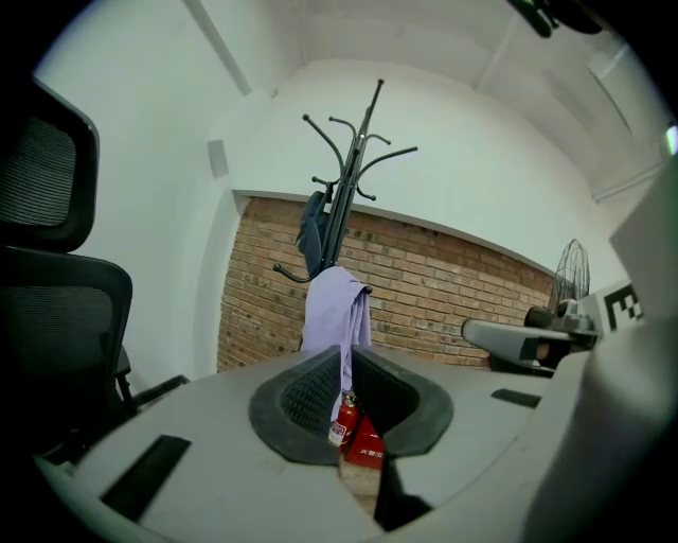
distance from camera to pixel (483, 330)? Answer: Approx. 5 inches.
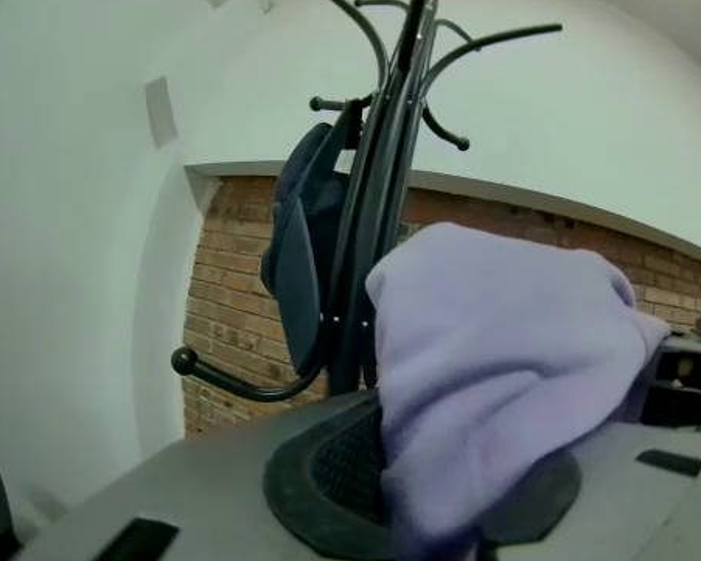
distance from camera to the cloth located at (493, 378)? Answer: Approx. 3 inches.
